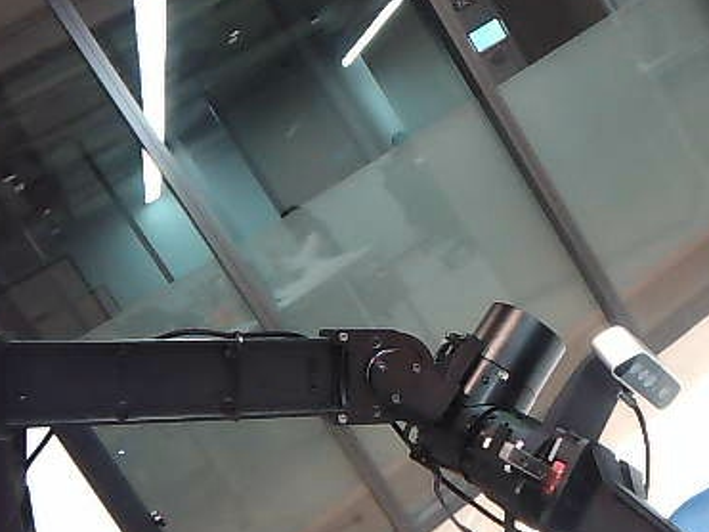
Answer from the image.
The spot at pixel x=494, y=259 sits 307 centimeters from the camera.
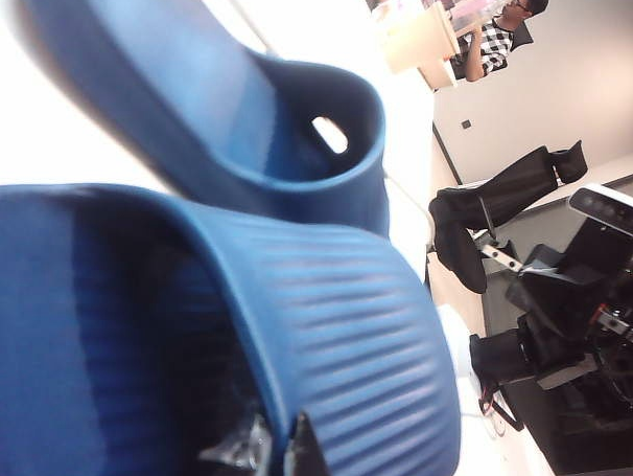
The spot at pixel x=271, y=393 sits 10 centimeters from the camera.
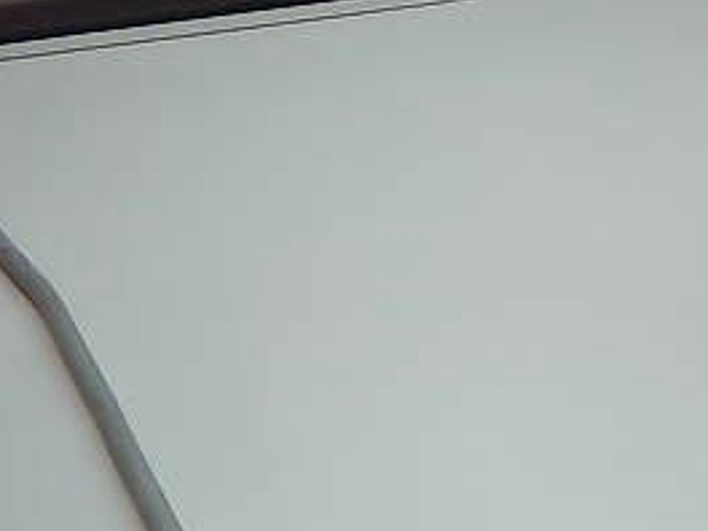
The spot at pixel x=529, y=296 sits 34 centimeters from the camera.
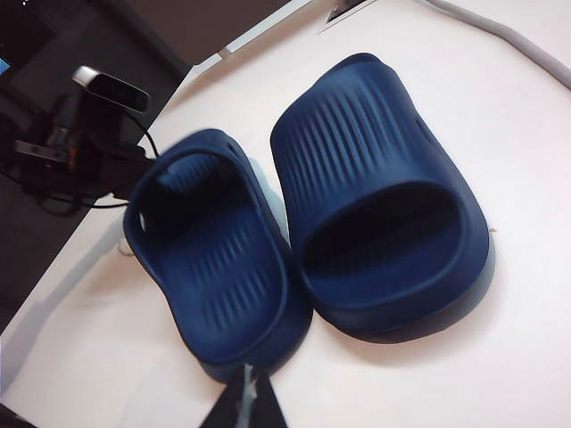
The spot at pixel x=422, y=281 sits 18 centimeters from the camera.
